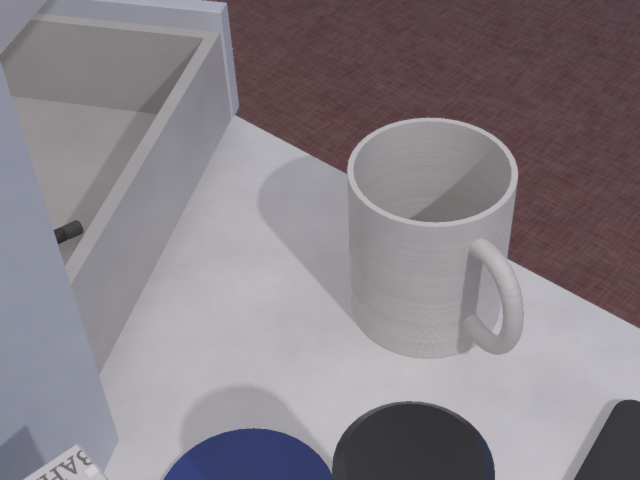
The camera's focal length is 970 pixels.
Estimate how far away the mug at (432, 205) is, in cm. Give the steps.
Actual size ≈ 12.6 cm
Endpoints: (428, 118), (439, 357)
Size in pixels = √((439 - 428)² + (357 - 118)²) = 239 px
Depth = focal length × actual size / size in pixels = 970 × 12.6 / 239 = 51.1 cm
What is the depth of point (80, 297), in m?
0.465
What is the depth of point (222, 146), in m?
0.653
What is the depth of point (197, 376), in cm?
51.2
